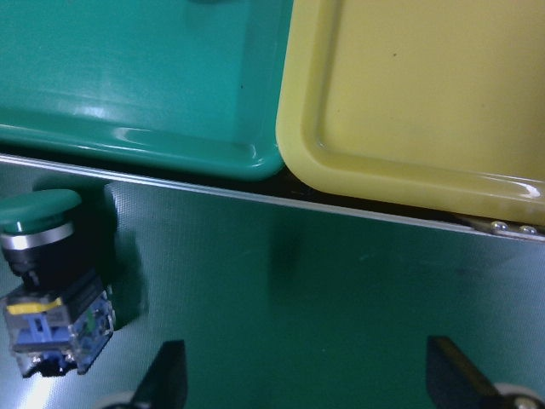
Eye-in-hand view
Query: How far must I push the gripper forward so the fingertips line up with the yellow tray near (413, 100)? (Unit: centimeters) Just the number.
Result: 9.7
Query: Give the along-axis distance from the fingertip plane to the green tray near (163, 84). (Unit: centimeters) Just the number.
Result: 9.9
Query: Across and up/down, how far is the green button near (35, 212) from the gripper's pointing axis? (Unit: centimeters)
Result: left: 11.5, then up: 5.3
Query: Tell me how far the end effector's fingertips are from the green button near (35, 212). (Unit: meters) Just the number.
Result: 0.127
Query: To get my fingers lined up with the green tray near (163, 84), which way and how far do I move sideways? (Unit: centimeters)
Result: left: 8.0
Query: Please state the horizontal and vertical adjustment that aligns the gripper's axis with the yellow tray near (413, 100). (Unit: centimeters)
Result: right: 7.4, then up: 11.2
